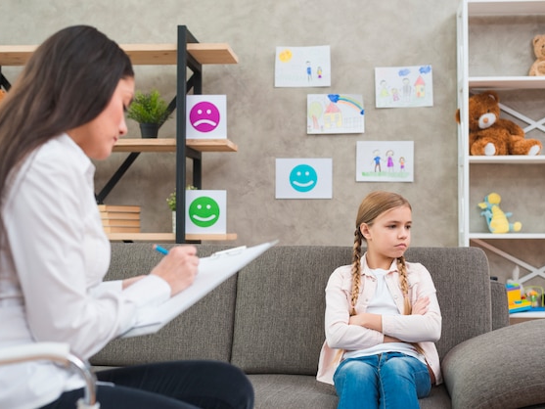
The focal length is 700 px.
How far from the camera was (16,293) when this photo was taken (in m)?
1.04

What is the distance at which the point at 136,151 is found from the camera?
11.8ft

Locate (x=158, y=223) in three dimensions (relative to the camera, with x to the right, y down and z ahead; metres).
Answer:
(-0.63, 0.11, 3.86)

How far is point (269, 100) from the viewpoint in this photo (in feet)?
12.4

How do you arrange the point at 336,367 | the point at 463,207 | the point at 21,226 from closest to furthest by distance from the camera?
the point at 21,226, the point at 336,367, the point at 463,207

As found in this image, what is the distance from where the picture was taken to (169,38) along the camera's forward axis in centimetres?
386

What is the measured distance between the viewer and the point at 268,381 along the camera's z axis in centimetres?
210

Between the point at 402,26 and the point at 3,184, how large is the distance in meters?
3.05

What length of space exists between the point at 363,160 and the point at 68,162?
2752 mm

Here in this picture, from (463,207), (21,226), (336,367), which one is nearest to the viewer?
(21,226)

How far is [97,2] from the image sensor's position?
3.90 metres

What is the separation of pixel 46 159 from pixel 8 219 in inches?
4.1

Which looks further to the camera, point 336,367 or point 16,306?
point 336,367

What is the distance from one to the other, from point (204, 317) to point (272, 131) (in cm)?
170

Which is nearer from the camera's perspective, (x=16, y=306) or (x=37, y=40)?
(x=16, y=306)

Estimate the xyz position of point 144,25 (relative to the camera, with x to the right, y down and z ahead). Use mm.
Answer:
(-712, -993, 3870)

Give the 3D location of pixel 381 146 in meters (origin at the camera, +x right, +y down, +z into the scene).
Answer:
(0.57, -0.31, 3.68)

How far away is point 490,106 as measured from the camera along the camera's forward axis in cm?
356

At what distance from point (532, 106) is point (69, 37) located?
9.99 feet

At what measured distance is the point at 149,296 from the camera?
3.77 ft

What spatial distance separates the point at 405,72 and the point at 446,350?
75.7 inches

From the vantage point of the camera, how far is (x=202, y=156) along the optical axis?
3813 millimetres

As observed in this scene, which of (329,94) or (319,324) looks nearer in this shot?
(319,324)
